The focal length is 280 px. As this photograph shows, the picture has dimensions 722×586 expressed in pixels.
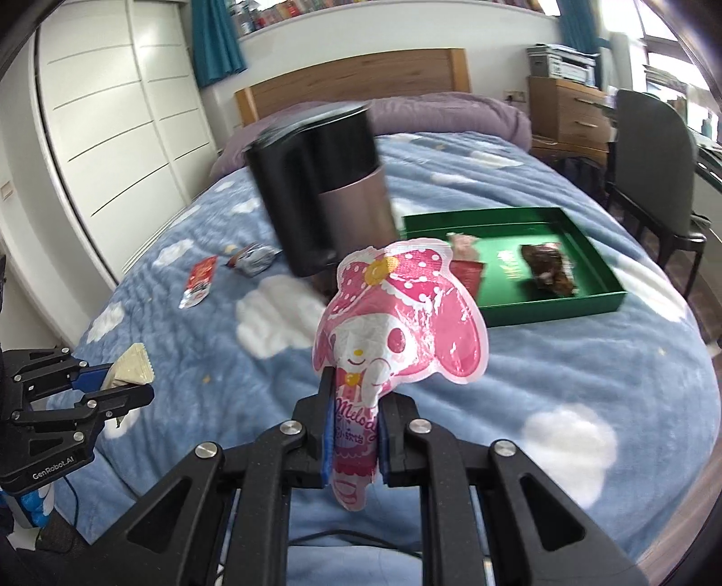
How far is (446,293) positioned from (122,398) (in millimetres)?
195

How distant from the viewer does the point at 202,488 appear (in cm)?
5.0

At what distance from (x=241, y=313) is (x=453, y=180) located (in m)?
0.527

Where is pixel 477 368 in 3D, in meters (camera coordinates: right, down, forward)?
(0.050, 0.027, 0.101)

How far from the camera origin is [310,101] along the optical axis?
1.458 meters

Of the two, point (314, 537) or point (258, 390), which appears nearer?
point (314, 537)

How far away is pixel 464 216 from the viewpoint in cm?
41.7

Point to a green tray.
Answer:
[586,302]

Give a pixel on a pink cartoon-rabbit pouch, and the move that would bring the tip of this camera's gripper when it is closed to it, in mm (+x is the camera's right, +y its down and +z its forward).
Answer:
(397, 320), offset (15, -30, -29)

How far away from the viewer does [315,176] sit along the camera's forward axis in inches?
10.01

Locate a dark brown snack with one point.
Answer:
(548,268)

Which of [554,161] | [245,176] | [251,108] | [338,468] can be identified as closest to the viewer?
[338,468]

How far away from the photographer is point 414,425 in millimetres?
78

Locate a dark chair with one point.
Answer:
(654, 148)

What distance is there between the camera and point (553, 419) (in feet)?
0.612

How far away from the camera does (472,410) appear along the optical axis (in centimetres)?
21.9

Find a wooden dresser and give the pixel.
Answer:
[568, 117]

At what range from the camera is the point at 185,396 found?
0.302 m

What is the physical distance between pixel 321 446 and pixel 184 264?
62.4cm

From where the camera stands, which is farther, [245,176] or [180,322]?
[245,176]

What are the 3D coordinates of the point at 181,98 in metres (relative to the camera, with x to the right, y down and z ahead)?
(-1.126, -1.339, 1.198)

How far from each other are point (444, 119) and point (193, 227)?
1079mm
